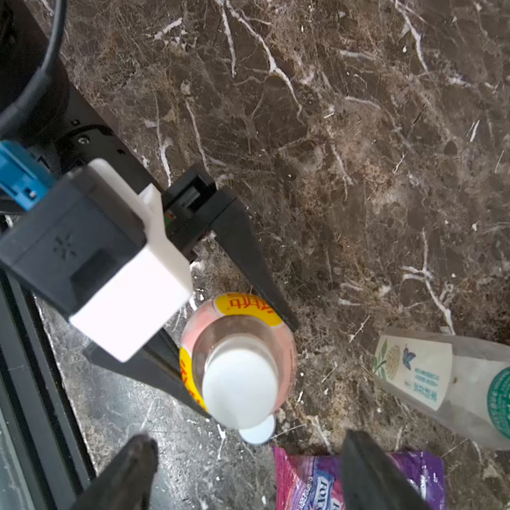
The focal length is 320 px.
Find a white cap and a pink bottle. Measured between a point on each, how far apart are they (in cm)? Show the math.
White cap: pixel (230, 402), depth ≈ 13.7 cm
Pink bottle: pixel (262, 365), depth ≈ 13.5 cm
Gap in the image plane ≈ 2.1 cm
Depth gap = 13.7 − 13.5 = 0.2 cm
Distance = √(gap in the image plane² + depth gap²) = √(2.1² + 0.2²) = 2.1 cm
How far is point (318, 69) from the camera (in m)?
0.368
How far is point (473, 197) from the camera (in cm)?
35.5
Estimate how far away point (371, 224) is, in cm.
35.0
